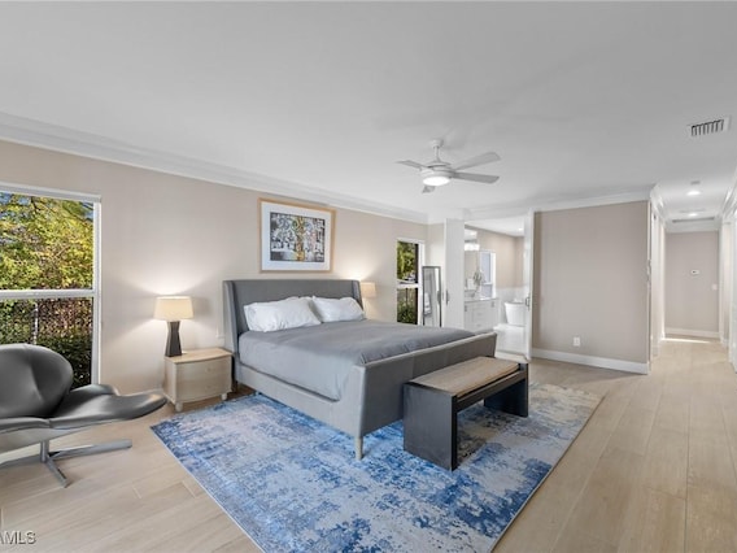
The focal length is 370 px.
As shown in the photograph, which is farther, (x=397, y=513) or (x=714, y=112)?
(x=714, y=112)

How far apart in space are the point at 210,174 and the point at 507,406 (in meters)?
3.96

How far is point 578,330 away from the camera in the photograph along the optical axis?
5.54m

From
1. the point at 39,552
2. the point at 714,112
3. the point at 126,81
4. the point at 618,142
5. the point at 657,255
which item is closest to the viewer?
the point at 39,552

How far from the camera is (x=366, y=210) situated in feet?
19.8

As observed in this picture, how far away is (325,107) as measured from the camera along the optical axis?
268 centimetres

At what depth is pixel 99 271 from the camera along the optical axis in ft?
11.0

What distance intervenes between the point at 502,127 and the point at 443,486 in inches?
107

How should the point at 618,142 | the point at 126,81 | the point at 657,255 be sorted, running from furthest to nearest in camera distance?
the point at 657,255 > the point at 618,142 > the point at 126,81

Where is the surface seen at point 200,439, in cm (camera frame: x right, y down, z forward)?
(-135, 130, 291)

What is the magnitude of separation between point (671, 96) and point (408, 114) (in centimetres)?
176

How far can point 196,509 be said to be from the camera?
2063 mm

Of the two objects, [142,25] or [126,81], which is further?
[126,81]

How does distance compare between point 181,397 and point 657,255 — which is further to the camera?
point 657,255

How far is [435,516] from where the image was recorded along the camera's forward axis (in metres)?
2.04

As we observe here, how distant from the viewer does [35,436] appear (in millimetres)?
2165

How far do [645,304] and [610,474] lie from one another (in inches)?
133

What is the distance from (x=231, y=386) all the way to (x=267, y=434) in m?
1.03

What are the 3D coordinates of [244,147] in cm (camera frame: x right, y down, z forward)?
(-120, -125, 352)

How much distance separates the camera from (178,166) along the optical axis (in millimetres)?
3848

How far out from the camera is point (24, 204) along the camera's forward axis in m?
3.03

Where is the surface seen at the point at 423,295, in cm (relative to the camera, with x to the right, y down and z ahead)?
(107, 37, 724)

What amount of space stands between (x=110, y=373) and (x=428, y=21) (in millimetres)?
3803
